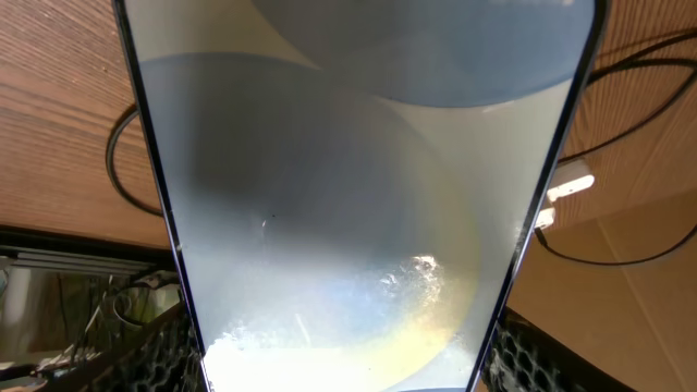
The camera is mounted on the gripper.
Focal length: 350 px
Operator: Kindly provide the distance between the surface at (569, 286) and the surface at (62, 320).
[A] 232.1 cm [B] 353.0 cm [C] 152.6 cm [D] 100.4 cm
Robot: [C] 152.6 cm
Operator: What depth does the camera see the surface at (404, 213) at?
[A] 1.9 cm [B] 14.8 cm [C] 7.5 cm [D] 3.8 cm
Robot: [C] 7.5 cm
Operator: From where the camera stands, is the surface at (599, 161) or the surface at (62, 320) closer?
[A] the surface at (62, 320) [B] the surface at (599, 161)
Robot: [B] the surface at (599, 161)
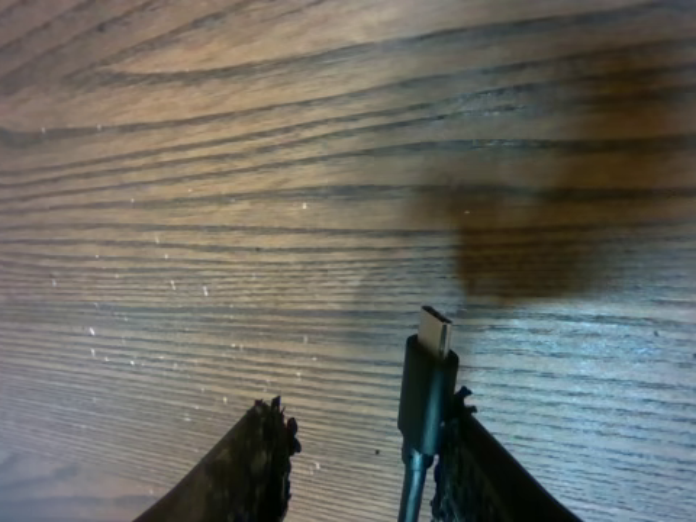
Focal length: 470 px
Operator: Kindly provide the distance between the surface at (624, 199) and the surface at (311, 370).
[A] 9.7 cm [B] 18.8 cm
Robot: [A] 9.7 cm
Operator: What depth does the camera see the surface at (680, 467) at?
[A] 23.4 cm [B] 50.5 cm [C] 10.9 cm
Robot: [C] 10.9 cm
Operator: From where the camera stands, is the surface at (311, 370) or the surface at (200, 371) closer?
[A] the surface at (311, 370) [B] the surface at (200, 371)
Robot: [A] the surface at (311, 370)
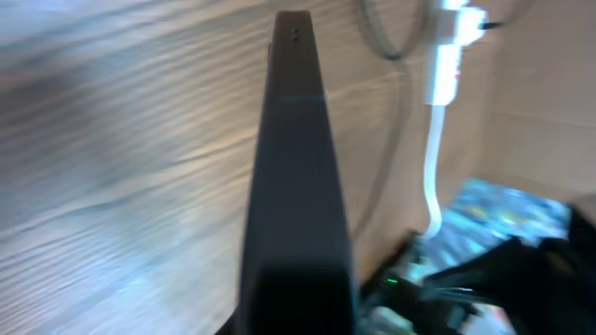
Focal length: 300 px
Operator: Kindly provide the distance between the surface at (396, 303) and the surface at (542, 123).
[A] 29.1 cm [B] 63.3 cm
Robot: [B] 63.3 cm
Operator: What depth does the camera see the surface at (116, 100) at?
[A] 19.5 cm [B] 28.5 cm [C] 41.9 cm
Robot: [A] 19.5 cm
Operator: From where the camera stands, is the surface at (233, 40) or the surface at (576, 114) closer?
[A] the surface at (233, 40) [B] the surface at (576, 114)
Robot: [A] the surface at (233, 40)
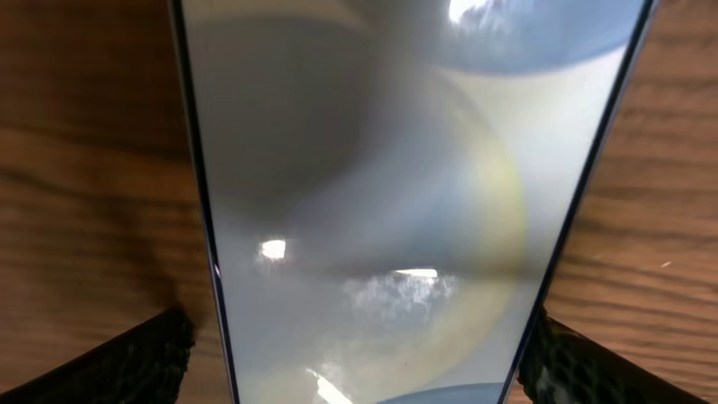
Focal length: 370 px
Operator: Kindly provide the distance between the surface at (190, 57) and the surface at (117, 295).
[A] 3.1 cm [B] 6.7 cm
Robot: [B] 6.7 cm
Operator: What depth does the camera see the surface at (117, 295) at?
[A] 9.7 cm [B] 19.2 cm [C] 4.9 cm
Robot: [A] 9.7 cm
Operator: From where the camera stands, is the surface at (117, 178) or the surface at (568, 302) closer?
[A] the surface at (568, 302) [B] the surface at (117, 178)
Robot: [B] the surface at (117, 178)
